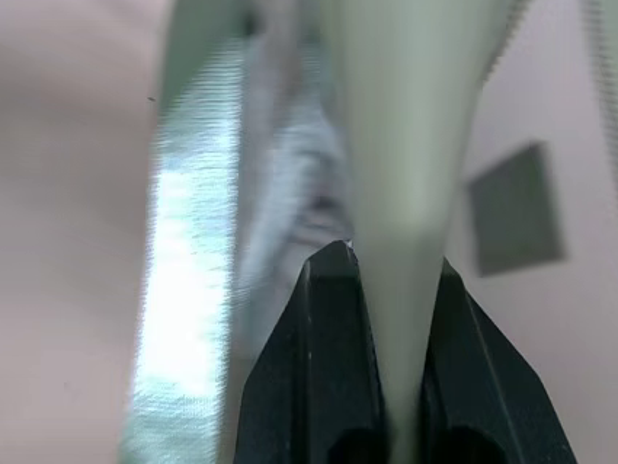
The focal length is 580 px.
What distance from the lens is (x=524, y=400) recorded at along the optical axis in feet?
0.209

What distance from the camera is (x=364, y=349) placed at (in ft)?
0.216

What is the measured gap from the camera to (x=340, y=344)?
6.6 centimetres

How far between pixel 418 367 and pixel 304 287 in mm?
17

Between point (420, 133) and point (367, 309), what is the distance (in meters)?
0.022

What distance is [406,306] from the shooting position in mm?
69

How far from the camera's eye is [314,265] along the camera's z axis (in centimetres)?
7.4

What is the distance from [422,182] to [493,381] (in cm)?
2.4

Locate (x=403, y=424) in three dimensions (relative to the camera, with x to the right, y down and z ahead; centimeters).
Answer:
(1.1, 2.2, 6.6)

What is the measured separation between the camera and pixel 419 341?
0.068 m

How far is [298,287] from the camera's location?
0.073m

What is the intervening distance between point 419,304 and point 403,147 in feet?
0.062

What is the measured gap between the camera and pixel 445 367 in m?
0.065

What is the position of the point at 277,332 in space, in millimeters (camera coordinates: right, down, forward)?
(-4, 12, 71)

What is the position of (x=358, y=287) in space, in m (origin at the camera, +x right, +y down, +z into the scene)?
(0.006, 0.007, 0.071)

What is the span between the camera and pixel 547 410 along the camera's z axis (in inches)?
2.51
